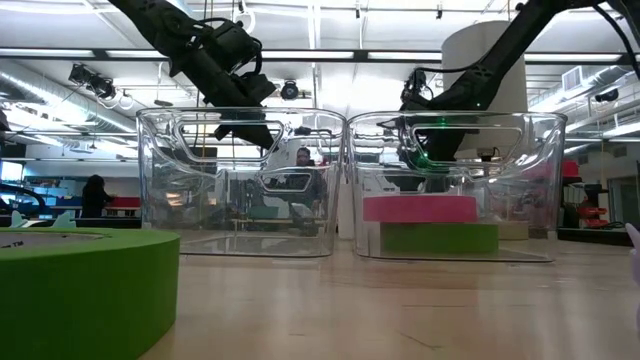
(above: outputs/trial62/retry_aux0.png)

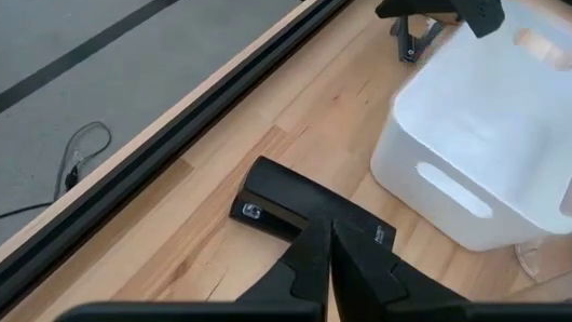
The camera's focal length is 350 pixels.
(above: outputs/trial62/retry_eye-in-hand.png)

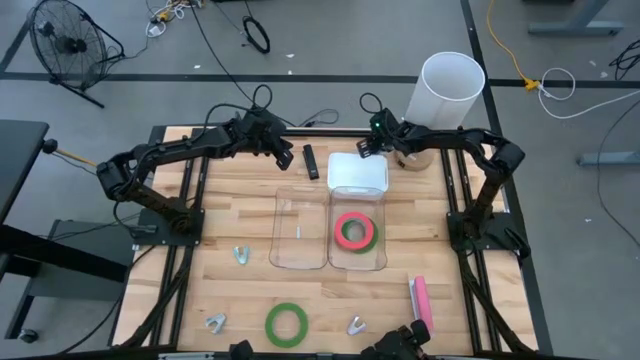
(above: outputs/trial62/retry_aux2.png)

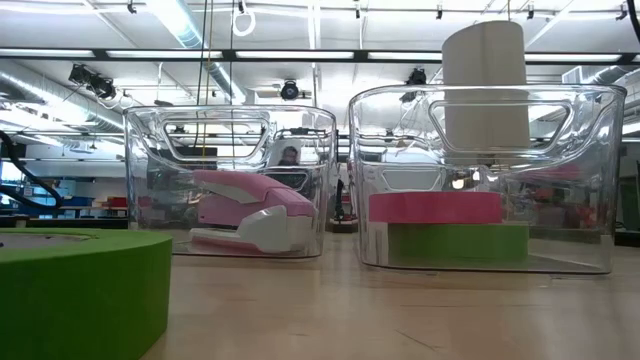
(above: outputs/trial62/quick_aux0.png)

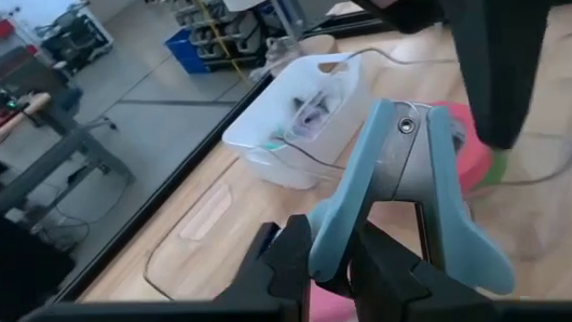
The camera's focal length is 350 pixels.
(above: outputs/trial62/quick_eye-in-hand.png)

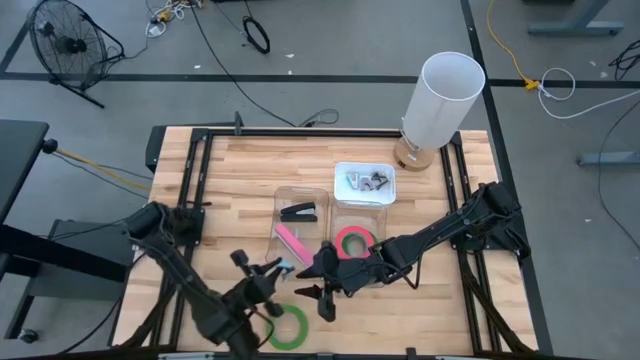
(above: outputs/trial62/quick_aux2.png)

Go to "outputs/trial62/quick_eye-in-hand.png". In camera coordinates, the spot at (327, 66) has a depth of twenty-two inches.
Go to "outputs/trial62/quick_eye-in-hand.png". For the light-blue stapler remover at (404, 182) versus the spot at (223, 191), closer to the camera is the light-blue stapler remover at (404, 182).
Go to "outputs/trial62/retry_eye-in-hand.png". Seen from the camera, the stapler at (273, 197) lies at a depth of nine inches.
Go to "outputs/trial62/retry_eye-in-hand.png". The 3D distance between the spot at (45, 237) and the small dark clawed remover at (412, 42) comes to fifteen inches.
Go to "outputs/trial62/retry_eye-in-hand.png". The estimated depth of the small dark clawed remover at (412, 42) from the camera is fifteen inches.
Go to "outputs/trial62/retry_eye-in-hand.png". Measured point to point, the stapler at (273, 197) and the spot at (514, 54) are eleven inches apart.
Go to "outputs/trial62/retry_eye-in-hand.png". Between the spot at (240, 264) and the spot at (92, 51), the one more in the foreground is the spot at (240, 264).
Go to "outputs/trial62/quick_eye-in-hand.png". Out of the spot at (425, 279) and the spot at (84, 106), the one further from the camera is the spot at (84, 106).
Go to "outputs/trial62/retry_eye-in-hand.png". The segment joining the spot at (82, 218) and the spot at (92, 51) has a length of fifty-eight inches.
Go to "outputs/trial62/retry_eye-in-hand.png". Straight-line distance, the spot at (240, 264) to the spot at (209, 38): fifty-eight inches.
